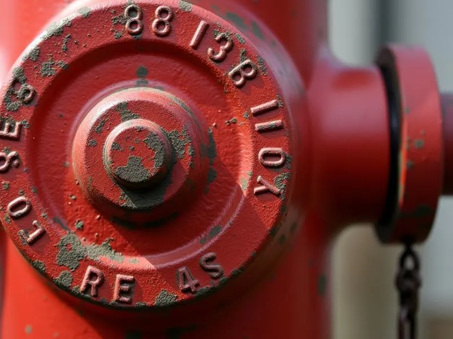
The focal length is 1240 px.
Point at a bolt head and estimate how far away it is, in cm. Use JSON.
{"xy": [137, 154], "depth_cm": 69.6}
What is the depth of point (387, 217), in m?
0.80
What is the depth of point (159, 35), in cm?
71.2
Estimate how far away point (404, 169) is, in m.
0.76
